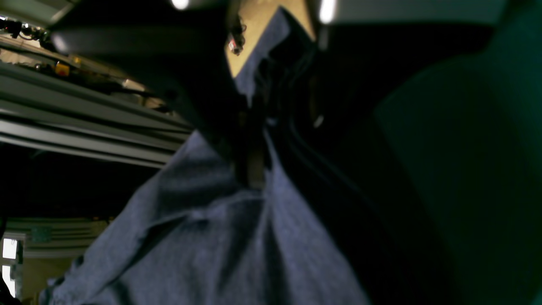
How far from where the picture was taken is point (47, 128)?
0.773 ft

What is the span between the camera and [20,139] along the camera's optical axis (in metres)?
0.233

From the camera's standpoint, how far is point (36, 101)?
0.748ft

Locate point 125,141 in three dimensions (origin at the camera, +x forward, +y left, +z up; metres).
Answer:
(0.287, 0.183, 0.013)

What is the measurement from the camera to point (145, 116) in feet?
1.052

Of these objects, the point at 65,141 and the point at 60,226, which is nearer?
the point at 65,141

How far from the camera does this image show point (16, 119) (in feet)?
0.707

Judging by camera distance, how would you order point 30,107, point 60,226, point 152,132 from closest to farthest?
point 30,107 < point 152,132 < point 60,226

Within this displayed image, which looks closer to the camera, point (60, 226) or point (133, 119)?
point (133, 119)

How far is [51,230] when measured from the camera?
0.748 m

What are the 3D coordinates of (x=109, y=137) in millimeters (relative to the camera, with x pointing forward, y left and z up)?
(273, 192, 17)

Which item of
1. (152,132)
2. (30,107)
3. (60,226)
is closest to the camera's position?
(30,107)

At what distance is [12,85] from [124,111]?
0.108 metres

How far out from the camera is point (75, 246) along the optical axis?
0.793 m

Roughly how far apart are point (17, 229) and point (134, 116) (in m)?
0.732

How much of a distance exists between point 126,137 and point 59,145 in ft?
0.207

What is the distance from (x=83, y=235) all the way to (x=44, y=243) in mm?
116

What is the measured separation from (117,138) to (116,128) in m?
0.015

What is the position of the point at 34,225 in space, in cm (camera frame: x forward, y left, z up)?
(70.7, 74.3, -23.4)

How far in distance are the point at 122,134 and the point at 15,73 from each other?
0.115 m

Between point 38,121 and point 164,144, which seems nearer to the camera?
point 38,121

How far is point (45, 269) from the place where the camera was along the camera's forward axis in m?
0.696

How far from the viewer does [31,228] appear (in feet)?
2.279
